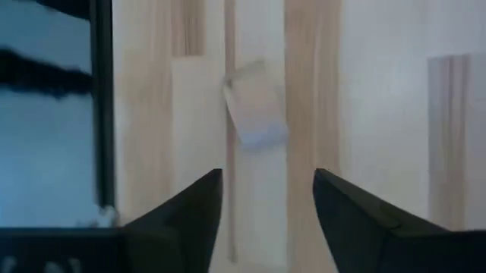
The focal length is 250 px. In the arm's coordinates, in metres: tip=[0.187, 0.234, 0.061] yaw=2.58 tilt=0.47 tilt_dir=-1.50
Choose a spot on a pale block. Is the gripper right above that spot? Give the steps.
Pale block: at (256, 105)
Going straight down, the gripper lands at: (289, 165)
Offset right in the image ≈ -0.024 m
Offset up in the image ≈ 0.044 m
Image right, in the arm's axes = (cos(yaw), sin(yaw)) = (cos(2.58), sin(2.58)) = (-0.846, 0.533)
Image up, in the arm's axes = (-sin(yaw), cos(yaw)) = (-0.533, -0.846)
Move = offset right * image right + offset up * image up = -0.024 * (-0.846, 0.533) + 0.044 * (-0.533, -0.846) = (-0.003, -0.050) m
New position = tip + move = (0.187, 0.234) + (-0.003, -0.050) = (0.184, 0.184) m
Length of the move = sqrt((-0.003)^2 + (-0.050)^2) = 0.050 m
Lined up (within 0.02 m)? 0.050 >= 0.02, so no
